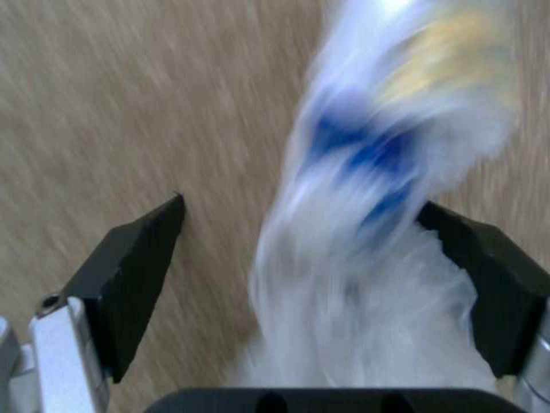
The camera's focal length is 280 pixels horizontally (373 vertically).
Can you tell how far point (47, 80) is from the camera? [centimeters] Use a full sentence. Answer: Point (47, 80) has a depth from the camera of 10.3 cm.
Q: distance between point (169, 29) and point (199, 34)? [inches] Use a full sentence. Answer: The distance separating point (169, 29) and point (199, 34) is roughly 0.5 in.
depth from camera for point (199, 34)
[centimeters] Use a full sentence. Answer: The camera is separated from point (199, 34) by 11.1 cm.
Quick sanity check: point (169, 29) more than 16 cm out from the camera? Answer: No
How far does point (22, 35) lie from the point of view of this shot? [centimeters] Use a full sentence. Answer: Along the camera's viewing axis, point (22, 35) is 10.1 cm out.
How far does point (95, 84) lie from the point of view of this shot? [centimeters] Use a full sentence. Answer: The z-distance from the camera to point (95, 84) is 10.6 cm.
